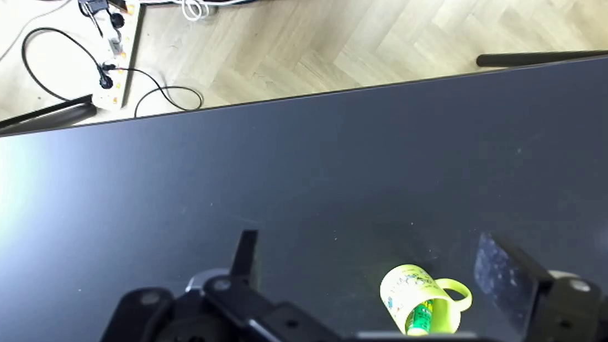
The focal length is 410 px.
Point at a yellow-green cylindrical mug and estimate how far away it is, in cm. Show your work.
Position in the image: (410, 288)
Endpoints: (380, 288), (460, 318)
Span in pixels = √((460 − 380)² + (318 − 288)²) = 85 px
Real span ≈ 12.2 cm
Distance = focal length × real span / span in pixels = 410 × 12.2 / 85 = 58.8 cm
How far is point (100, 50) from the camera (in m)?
1.179
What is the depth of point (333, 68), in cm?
129.3
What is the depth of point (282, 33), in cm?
123.8
